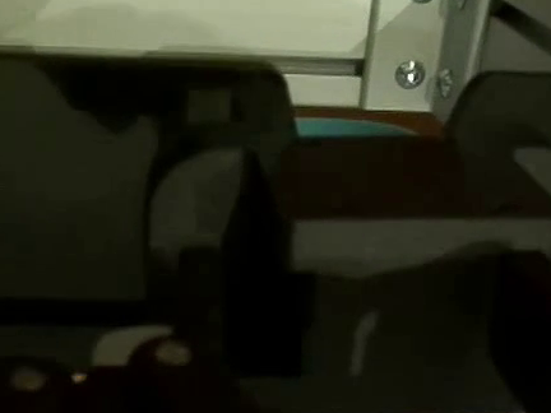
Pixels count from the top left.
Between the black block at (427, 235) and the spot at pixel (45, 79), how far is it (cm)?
8.8 centimeters

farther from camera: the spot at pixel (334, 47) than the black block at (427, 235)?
yep

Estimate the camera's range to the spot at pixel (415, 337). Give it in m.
0.183 meters

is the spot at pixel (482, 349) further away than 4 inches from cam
yep

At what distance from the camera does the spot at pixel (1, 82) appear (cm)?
19.8 centimeters

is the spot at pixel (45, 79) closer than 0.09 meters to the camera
nope

